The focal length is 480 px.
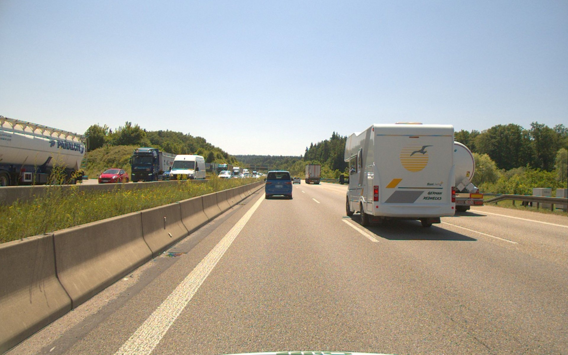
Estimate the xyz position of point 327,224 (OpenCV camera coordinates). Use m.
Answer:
(1.25, 1.50, 15.21)

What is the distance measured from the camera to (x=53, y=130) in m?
29.9

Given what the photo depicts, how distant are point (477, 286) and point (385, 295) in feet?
5.20

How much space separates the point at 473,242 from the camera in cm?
1130

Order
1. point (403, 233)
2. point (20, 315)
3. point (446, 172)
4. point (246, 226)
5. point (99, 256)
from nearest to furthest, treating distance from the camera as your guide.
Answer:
1. point (20, 315)
2. point (99, 256)
3. point (446, 172)
4. point (403, 233)
5. point (246, 226)

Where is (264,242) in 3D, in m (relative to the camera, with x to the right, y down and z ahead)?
(-0.55, 1.48, 10.99)

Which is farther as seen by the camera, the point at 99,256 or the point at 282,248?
the point at 282,248

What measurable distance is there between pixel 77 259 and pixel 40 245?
3.07ft

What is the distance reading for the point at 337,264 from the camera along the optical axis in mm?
8172

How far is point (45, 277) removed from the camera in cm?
514

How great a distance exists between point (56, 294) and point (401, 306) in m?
3.87

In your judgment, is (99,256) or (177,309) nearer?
(177,309)

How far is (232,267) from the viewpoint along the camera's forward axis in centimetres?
789

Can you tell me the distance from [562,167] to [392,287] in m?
81.0

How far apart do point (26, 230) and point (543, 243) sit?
10.9m

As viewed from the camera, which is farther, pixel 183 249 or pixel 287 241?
pixel 287 241

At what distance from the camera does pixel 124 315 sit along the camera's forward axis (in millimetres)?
5163

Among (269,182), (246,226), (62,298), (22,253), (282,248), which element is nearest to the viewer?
(22,253)

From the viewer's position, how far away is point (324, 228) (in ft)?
45.8

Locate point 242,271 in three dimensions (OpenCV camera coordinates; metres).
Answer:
(-0.74, 1.48, 7.68)

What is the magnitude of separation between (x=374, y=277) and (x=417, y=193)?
5.33m

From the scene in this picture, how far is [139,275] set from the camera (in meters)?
7.41

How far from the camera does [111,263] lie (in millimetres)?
6897
